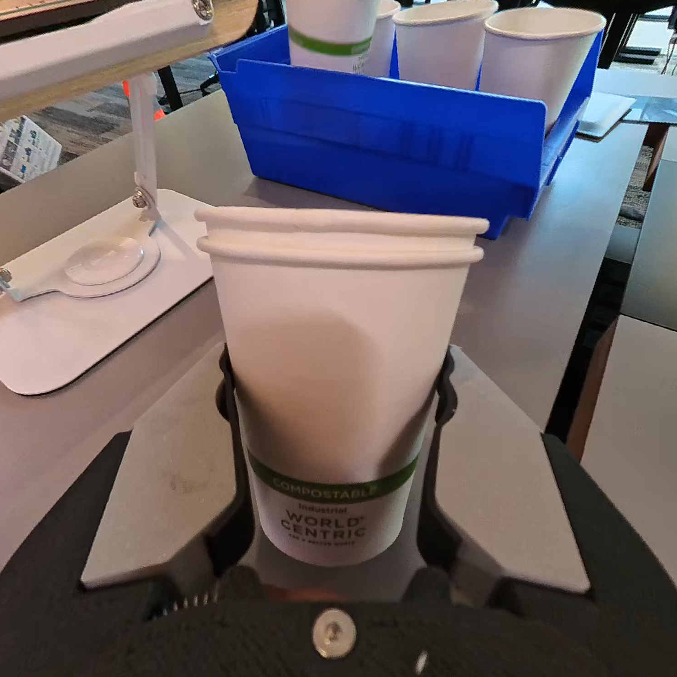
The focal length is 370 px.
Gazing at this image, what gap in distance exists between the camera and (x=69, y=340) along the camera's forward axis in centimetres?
26.3

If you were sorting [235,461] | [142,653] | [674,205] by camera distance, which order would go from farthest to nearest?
[674,205] > [235,461] > [142,653]

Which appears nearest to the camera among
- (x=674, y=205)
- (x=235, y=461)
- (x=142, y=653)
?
(x=142, y=653)

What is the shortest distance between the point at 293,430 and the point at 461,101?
257mm

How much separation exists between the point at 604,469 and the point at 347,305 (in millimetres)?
184

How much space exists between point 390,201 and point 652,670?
13.66 inches

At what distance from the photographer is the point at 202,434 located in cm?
8.6

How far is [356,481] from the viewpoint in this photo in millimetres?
113

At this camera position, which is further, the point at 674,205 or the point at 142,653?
the point at 674,205

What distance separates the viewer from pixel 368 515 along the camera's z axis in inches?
4.80

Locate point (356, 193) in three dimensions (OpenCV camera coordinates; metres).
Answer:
(0.017, -0.134, 0.363)

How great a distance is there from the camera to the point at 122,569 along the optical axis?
0.057m

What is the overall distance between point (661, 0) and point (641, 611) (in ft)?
6.070

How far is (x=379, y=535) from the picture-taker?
131mm

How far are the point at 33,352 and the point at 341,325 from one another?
0.271 meters

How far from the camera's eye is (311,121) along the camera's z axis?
13.13 inches

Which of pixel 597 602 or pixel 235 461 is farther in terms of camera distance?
pixel 235 461

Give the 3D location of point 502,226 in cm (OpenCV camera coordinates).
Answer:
(13.1, -8.7, 30.4)

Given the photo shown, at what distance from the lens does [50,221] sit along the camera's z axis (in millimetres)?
379

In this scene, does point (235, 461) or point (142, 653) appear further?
point (235, 461)

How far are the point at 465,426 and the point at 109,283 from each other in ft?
0.995

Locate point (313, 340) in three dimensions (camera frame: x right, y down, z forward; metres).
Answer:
(-0.006, 0.001, 0.092)

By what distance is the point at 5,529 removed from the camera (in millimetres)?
179
